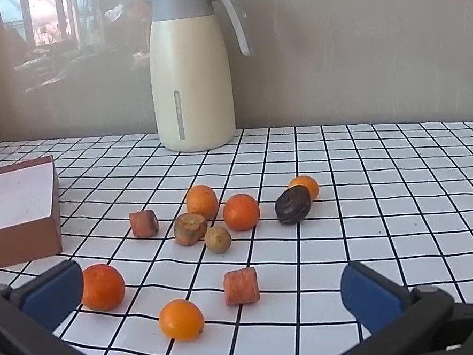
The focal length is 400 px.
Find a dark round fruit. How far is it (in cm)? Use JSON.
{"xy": [293, 207], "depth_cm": 40.6}
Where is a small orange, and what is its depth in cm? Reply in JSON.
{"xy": [180, 320], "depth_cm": 27.5}
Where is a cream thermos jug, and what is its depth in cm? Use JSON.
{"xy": [189, 64], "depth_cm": 59.3}
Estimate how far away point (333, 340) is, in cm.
26.4
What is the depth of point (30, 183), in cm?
56.2
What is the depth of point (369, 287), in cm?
10.8
